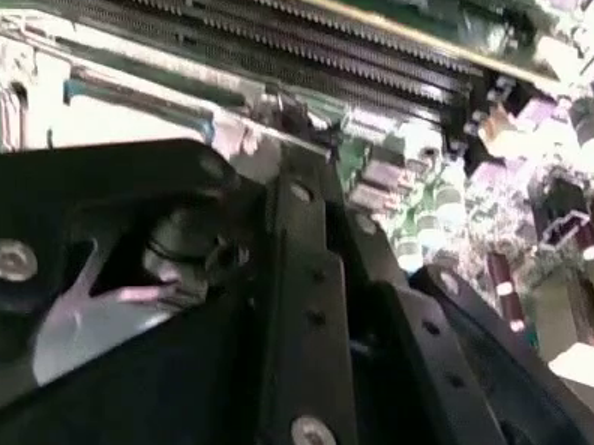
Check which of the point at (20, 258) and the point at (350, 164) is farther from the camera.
The point at (350, 164).
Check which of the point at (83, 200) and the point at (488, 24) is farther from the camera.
The point at (488, 24).
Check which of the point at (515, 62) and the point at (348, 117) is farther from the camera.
The point at (348, 117).
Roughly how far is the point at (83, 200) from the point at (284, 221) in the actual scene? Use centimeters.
3.4 centimeters.
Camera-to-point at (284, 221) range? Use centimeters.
10.3 centimeters.
